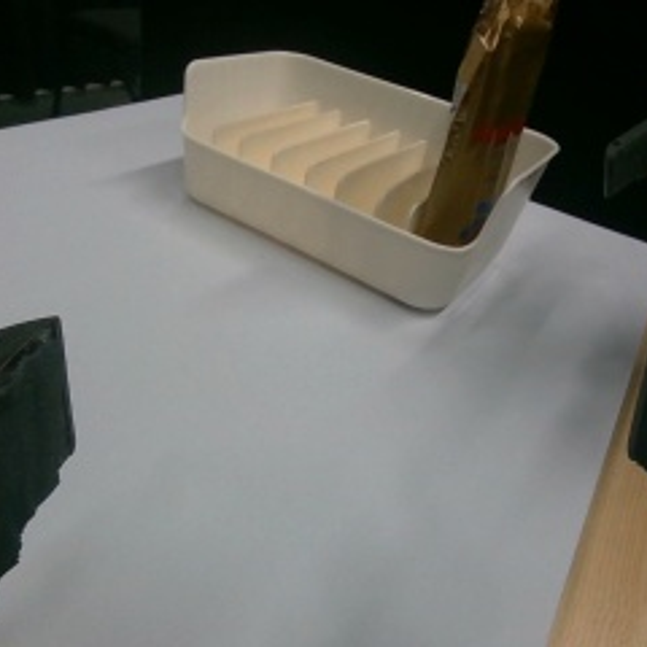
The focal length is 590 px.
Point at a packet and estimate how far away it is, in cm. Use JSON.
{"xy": [489, 122], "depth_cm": 31.1}
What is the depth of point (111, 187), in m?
0.432
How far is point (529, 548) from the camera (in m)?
0.235
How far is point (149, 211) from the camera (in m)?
0.411
